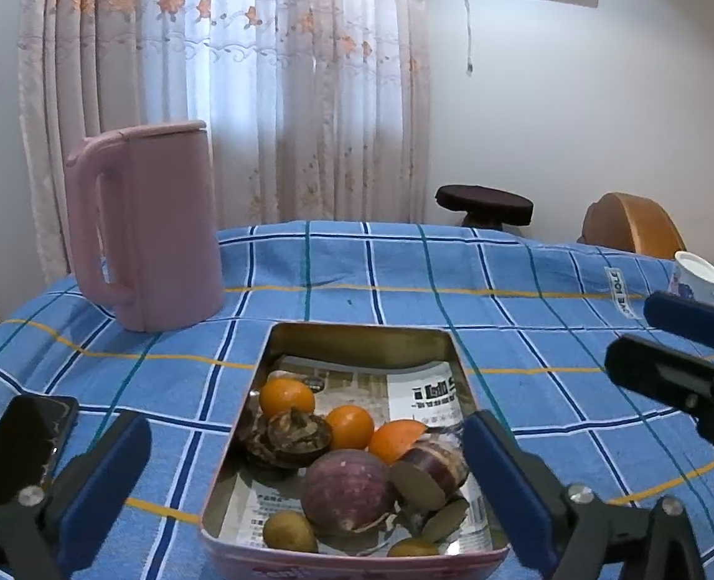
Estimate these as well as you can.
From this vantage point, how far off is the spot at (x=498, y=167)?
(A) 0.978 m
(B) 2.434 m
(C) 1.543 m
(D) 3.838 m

(B)

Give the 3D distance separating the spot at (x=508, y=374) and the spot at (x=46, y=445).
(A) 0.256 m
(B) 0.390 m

(B)

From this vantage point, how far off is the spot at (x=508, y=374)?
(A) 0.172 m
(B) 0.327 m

(B)

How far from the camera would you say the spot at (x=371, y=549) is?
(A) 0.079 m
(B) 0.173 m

(B)

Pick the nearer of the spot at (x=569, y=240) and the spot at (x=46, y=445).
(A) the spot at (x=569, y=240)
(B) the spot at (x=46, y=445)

(B)

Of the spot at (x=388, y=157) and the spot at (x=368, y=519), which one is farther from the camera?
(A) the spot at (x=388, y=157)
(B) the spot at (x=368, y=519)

(A)

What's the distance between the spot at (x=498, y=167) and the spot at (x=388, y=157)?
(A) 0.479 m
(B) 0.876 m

(B)

